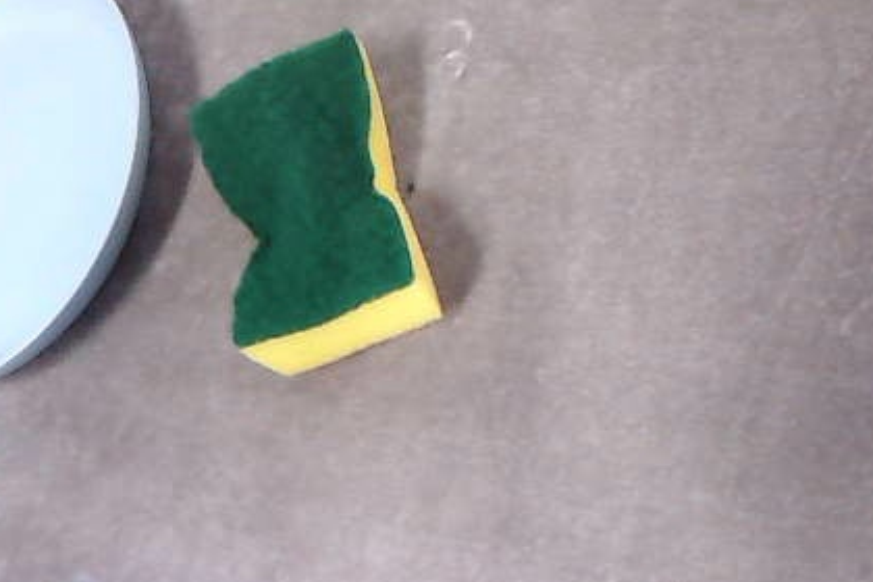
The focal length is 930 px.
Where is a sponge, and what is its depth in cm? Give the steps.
Location: (335, 283)
Edge pixels: (262, 65), (346, 354)
Apparent size = √((346 − 262)² + (354 − 65)²) = 301 px
Actual size ≈ 10.3 cm
Distance = focal length × actual size ÷ apparent size = 930 × 10.3 ÷ 301 = 31.8 cm
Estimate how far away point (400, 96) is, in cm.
33.7
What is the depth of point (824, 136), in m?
0.27
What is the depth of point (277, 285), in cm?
30.6
